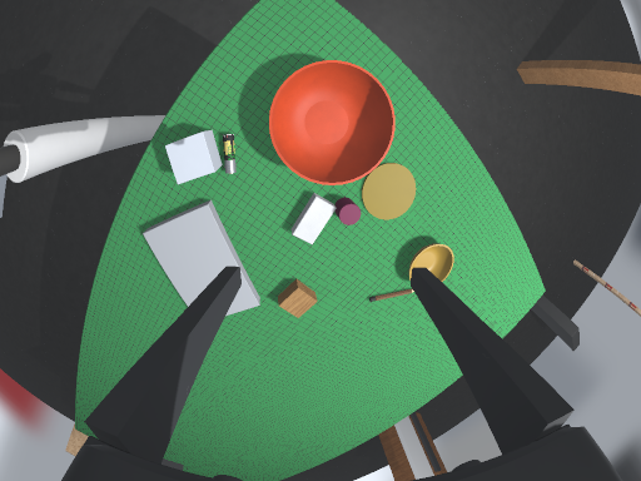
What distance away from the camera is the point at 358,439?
0.754 m

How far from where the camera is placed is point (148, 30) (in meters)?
0.802

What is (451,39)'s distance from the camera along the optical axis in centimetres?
103.9

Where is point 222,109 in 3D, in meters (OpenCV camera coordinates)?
(-0.124, -0.164, 0.295)

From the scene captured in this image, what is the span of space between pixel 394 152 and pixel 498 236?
298 mm

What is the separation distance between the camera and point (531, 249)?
70.91 inches

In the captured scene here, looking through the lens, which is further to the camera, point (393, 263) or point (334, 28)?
point (393, 263)

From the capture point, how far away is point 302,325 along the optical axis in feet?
1.521

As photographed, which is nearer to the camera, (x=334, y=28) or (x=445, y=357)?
(x=334, y=28)

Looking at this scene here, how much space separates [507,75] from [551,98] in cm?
53.5

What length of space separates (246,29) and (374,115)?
0.201 metres

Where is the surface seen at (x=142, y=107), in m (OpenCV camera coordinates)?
(-0.843, -0.630, 0.966)

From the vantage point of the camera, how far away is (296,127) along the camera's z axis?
316 millimetres

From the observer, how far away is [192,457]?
70.2 centimetres

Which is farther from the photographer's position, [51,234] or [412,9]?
[51,234]

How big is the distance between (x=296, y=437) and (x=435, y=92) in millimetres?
1616

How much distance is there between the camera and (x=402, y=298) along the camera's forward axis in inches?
18.82
